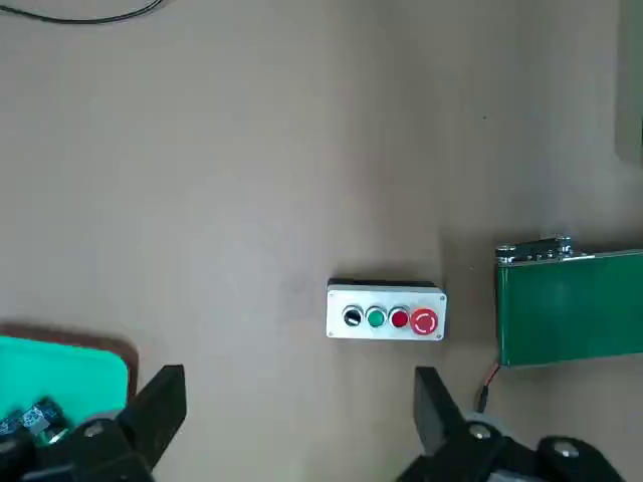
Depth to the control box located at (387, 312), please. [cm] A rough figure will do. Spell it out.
fifty-five centimetres

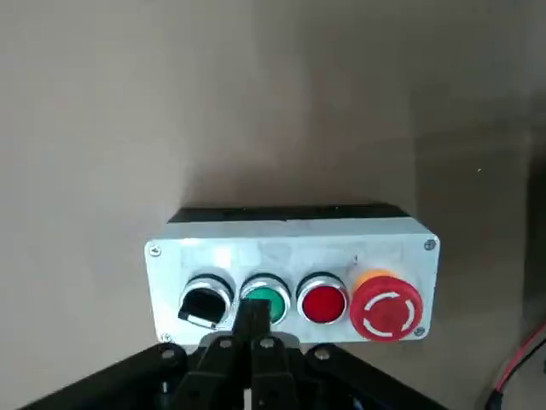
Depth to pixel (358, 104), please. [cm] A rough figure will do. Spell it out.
twenty-three centimetres

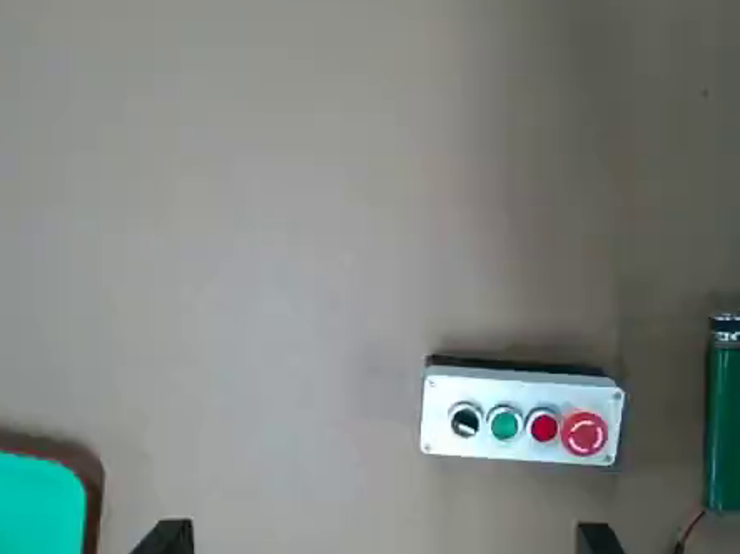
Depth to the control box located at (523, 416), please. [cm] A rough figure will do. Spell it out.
fifty-three centimetres

